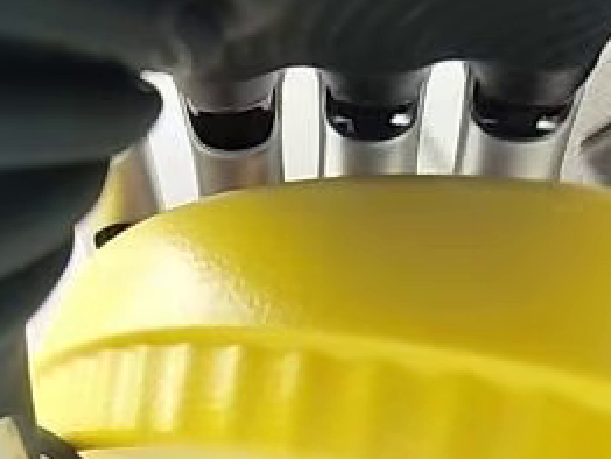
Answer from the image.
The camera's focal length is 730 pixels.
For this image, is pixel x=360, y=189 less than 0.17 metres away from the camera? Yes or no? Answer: Yes.
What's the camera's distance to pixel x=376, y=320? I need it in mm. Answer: 78 millimetres.
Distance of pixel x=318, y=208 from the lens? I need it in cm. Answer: 9.1 centimetres.
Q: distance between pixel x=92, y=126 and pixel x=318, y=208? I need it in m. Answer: 0.035 metres.
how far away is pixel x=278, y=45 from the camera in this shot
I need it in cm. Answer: 8.8 centimetres.
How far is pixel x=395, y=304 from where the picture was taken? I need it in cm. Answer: 7.8 centimetres.
